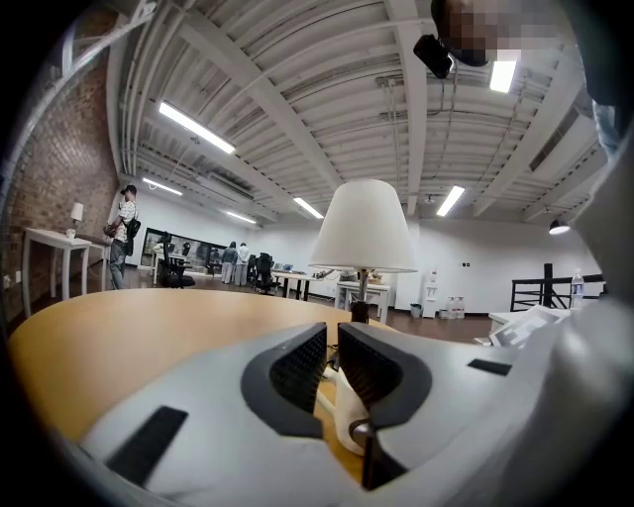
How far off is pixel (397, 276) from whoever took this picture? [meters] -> Pixel (397, 276) sits about 3.520 meters away.
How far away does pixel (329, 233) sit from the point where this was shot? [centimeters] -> About 24.2 centimeters.
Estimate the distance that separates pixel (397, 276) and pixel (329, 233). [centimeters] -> I get 379.9 centimeters.
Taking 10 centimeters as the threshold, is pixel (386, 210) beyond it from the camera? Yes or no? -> yes
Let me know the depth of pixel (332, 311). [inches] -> Close to 25.2 inches.
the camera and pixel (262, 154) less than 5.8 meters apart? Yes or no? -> yes
